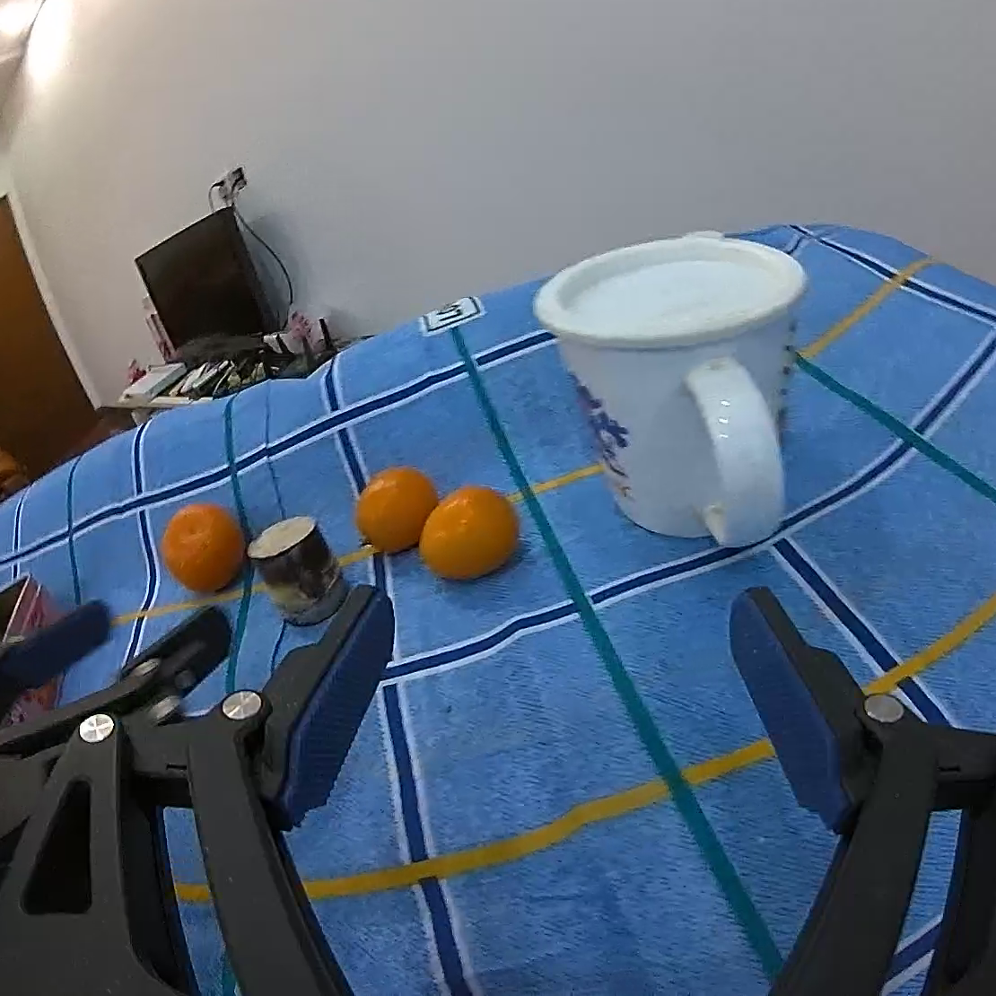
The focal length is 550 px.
Is the measured width of the orange at 470,536 below 6 centimeters? (yes/no)
yes
Taking the blue checked cloth at 495,730 as reference, does the white mug lie to the right or left of it in the picture?
right
On screen, must the white mug move down or up to reach the blue checked cloth at 495,730?
down
The orange at 470,536 is the goal: which vertical direction on screen gets the white mug there?
down
Which is it in the photo: is the white mug to the left or to the right of the orange at 470,536?
right
